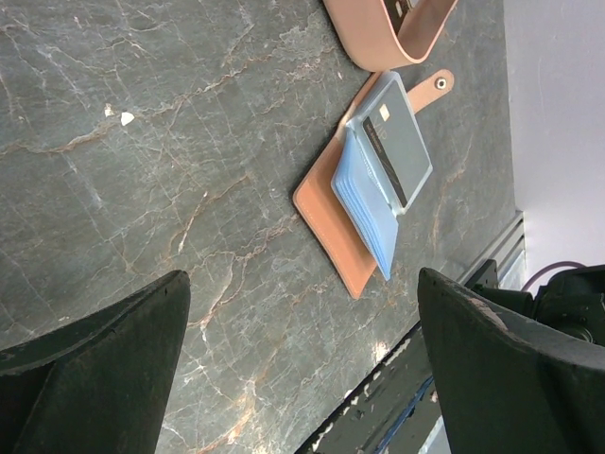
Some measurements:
**Question:** Would you say the spot at (259, 418) lies more than 0.1 metres from where the camera is? Write 1 for yes and 0 for no.
**Answer:** 1

**Question:** Would you say the spot at (356, 407) lies more than 0.16 metres from where the camera is? Write 1 for yes and 0 for no.
**Answer:** 1

**Question:** Would you say the spot at (310, 269) lies more than 0.5 metres from where the camera is? Write 1 for yes and 0 for no.
**Answer:** 0

